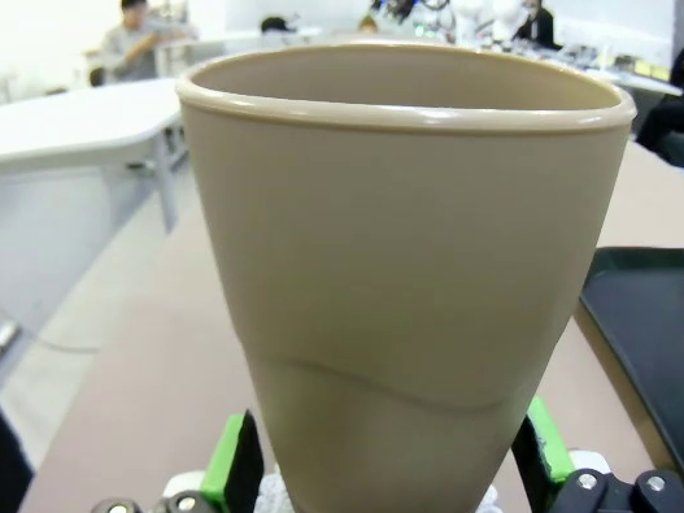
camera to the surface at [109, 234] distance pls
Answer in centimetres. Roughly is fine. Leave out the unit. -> 212
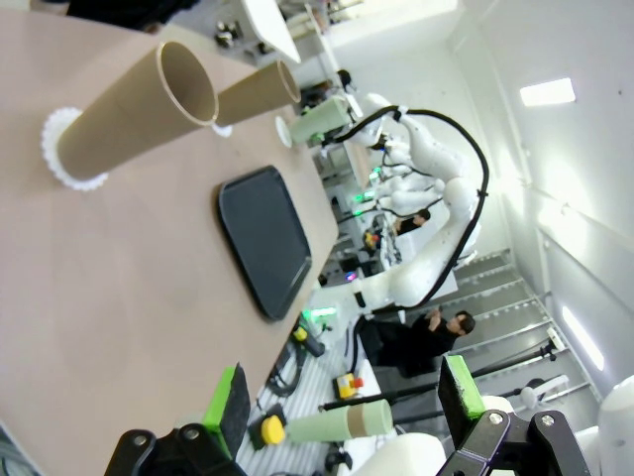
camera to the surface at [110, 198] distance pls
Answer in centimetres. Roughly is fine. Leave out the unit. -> 36
